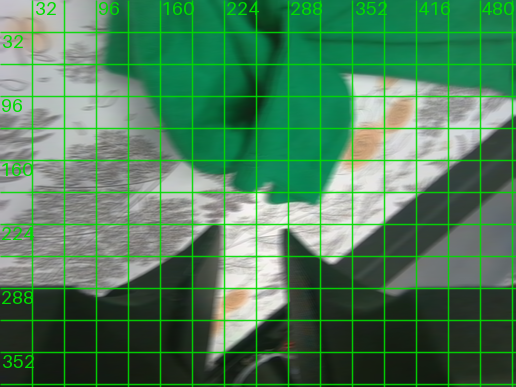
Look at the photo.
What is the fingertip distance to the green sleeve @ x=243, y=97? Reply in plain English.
Measured at the fingertips, my distance to the green sleeve @ x=243, y=97 is 6.5 cm.

